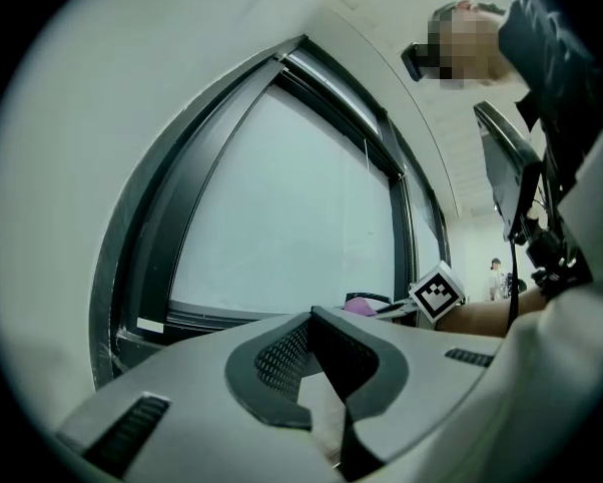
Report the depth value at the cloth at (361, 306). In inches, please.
The depth is 11.5 inches.
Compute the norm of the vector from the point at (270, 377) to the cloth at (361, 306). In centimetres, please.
It comes to 27.6 centimetres.
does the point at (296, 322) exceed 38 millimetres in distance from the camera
Yes.
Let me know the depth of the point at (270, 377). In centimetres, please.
I'd say 6.3 centimetres.
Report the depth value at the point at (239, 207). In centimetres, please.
Roughly 30.0 centimetres.
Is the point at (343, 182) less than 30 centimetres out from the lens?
No.
